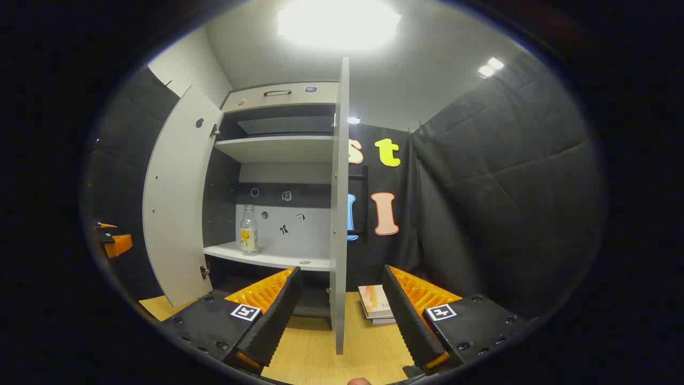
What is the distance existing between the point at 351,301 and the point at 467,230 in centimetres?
74.3

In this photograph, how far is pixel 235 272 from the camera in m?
0.666

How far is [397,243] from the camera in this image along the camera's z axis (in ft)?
3.484

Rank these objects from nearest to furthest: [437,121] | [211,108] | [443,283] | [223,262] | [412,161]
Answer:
[211,108] < [223,262] < [443,283] < [437,121] < [412,161]

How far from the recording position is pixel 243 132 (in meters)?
0.783

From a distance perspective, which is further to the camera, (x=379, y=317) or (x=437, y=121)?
(x=437, y=121)

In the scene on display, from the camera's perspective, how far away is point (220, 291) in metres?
0.450

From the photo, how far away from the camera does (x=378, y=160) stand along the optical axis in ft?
3.948

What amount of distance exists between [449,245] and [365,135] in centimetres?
107.3

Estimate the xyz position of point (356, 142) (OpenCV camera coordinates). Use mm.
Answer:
(101, -454, 1207)

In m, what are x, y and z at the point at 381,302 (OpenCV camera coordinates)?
(0.157, 0.491, 0.556)

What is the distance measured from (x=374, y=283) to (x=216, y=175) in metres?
1.137

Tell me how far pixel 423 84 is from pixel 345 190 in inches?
75.03

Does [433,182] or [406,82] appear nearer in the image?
[433,182]

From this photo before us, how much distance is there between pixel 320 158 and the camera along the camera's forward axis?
2.588ft

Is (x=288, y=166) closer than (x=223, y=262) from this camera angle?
No

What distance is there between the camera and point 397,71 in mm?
1170

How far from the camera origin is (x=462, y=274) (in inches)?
25.59

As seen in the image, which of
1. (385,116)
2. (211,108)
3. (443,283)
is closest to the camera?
(211,108)

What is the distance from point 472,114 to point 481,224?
664mm

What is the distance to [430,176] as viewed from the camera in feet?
3.437

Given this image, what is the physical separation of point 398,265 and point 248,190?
106.1 centimetres

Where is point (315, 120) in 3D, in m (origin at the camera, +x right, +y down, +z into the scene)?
(-0.133, -0.417, 0.740)
